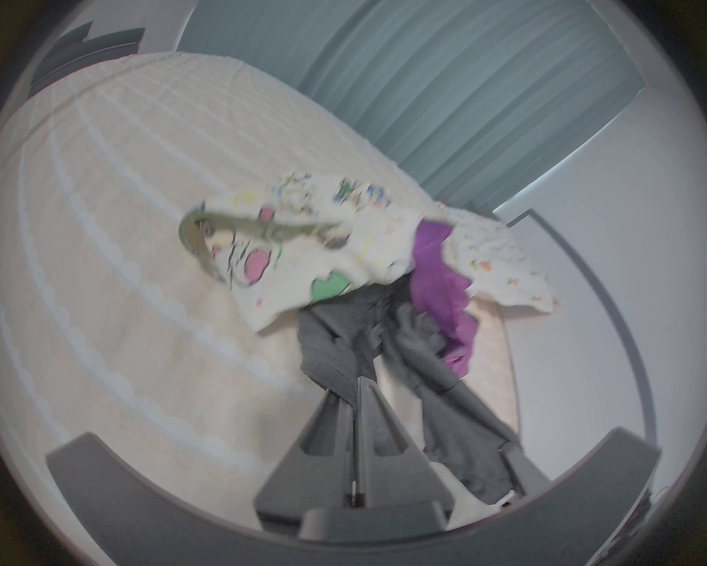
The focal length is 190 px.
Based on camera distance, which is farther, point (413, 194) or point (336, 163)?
point (413, 194)

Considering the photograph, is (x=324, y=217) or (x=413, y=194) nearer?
(x=324, y=217)

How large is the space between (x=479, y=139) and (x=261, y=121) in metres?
1.324

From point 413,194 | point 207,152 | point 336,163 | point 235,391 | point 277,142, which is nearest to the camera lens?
point 235,391

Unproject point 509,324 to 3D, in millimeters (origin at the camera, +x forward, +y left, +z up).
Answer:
(635, -640, -169)

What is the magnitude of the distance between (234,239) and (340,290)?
0.100 meters

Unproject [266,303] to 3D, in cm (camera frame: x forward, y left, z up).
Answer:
(14.4, 6.9, -1.6)

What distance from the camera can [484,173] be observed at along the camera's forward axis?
1075mm

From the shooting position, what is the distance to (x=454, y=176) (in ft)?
3.823

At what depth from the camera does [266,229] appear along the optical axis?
149mm

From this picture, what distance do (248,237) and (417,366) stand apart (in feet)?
0.652

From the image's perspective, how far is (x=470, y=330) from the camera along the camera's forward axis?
26.6 cm

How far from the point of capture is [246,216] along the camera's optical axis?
0.434ft

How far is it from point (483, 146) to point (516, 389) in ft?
4.584

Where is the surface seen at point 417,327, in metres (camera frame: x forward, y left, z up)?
(0.195, -0.068, -0.048)

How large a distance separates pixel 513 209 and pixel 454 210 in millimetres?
543

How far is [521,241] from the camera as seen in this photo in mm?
789

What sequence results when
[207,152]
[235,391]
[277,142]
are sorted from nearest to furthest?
1. [235,391]
2. [207,152]
3. [277,142]

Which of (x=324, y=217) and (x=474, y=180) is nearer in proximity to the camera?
(x=324, y=217)

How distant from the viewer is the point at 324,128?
578 mm

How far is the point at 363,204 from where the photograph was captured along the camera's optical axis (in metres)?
0.224

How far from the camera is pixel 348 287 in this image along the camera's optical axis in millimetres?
168

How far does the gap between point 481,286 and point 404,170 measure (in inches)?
41.96
